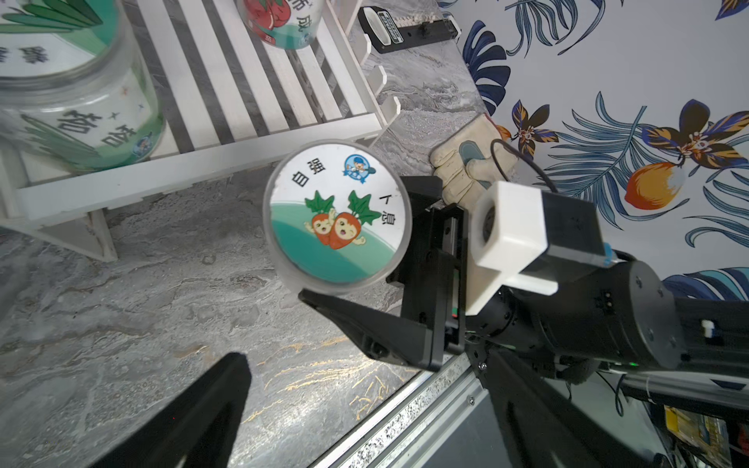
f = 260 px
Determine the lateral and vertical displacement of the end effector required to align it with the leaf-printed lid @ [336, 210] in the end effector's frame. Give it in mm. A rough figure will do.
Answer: left by 18 / up by 26
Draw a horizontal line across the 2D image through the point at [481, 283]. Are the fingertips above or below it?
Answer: below
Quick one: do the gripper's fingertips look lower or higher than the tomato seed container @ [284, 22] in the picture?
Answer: lower
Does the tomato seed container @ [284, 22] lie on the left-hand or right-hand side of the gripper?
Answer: left
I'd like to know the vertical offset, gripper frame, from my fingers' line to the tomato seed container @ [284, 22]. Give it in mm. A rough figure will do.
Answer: up by 133
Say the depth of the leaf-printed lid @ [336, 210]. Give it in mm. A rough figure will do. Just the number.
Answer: 148
